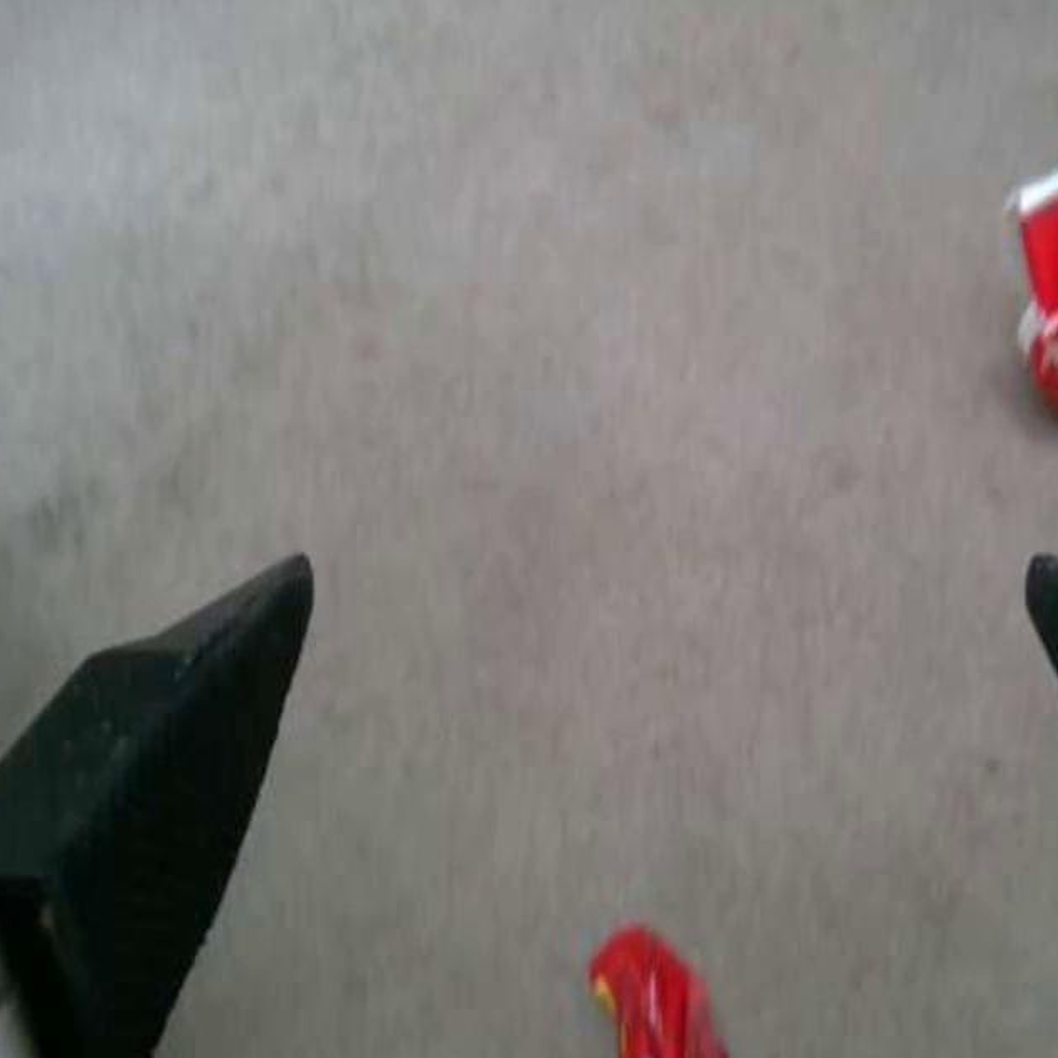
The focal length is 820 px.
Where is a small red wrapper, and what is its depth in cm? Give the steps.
Pixel: (658, 1028)
Opposite edges: (617, 1033), (710, 1009)
Size in the image = √((710 − 617)² + (1033 − 1009)²) = 96 px
Actual size ≈ 3.0 cm
Distance from the camera = focal length × actual size / size in the image = 820 × 3.0 / 96 = 25.6 cm
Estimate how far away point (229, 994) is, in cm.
24.9
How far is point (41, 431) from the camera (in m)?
0.33
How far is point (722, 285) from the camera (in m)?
0.39
